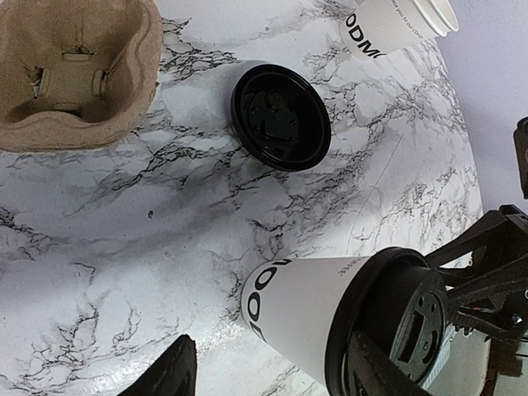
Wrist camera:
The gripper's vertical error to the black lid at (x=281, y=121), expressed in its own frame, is 2 inches up.
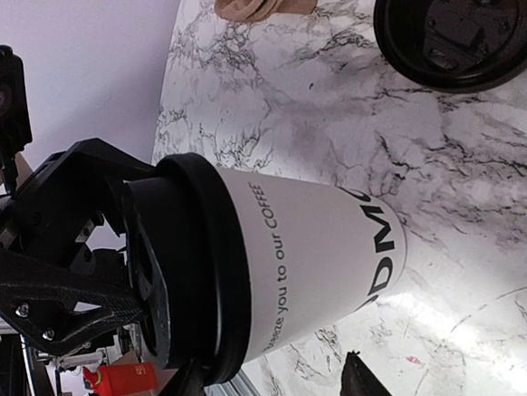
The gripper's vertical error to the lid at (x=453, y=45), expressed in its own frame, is 4 inches up.
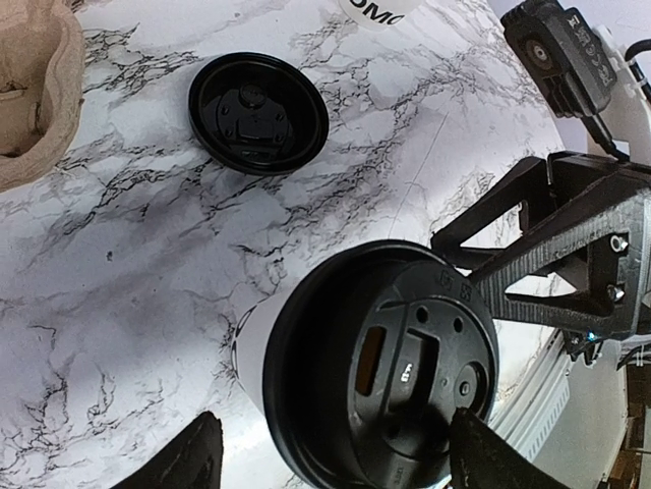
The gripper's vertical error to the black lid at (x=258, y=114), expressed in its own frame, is 3 inches up.
